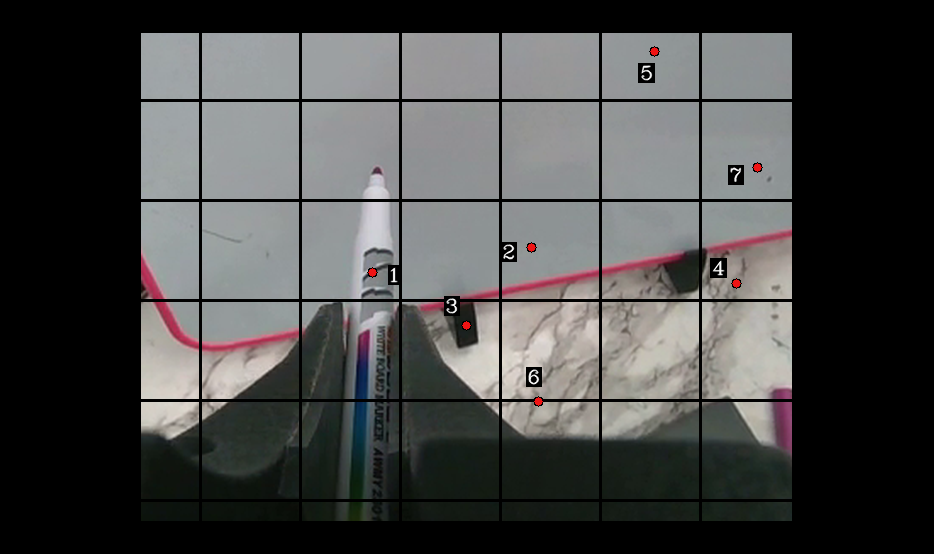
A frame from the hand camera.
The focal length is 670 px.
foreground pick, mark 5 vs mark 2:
mark 5
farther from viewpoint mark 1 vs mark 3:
mark 3
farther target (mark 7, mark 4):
mark 4
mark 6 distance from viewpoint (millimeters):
393
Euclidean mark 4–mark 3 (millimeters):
176
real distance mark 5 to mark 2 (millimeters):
122
